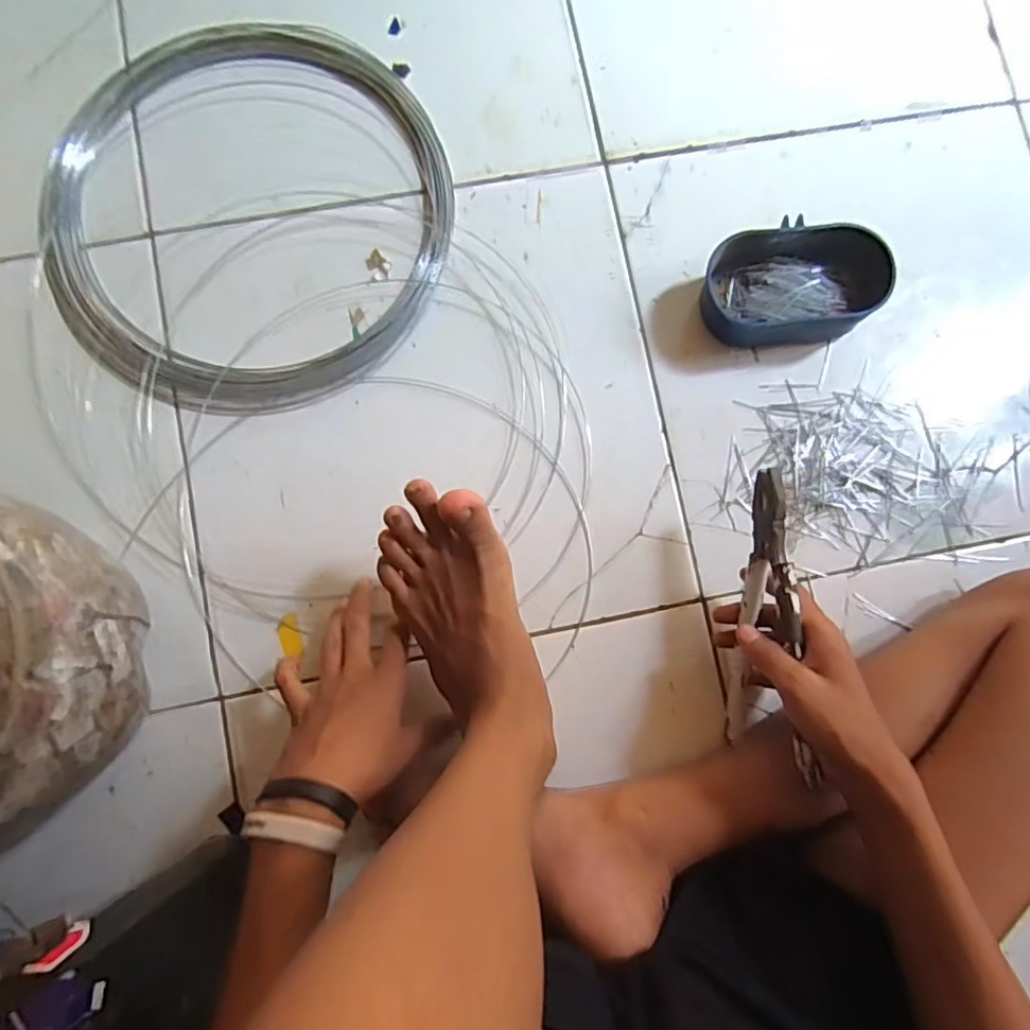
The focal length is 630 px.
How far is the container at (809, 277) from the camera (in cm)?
53.5
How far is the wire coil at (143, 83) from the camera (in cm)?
53.7
